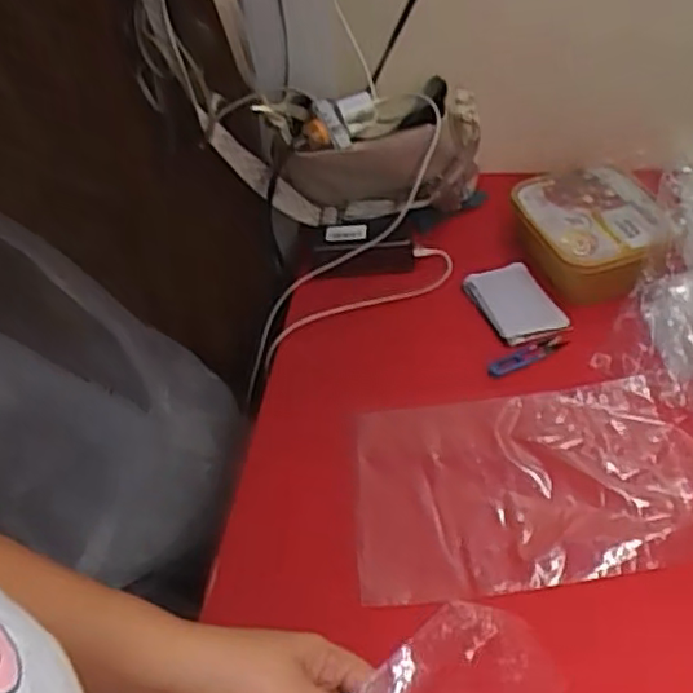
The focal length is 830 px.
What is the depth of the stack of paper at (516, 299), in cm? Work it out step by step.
Endpoints: (463, 281), (569, 326)
Real span ≈ 13.9 cm
Span in pixels = √((569 - 463)² + (326 - 281)²) = 115 px
Distance from the camera = focal length × real span / span in pixels = 830 × 13.9 / 115 = 100.3 cm
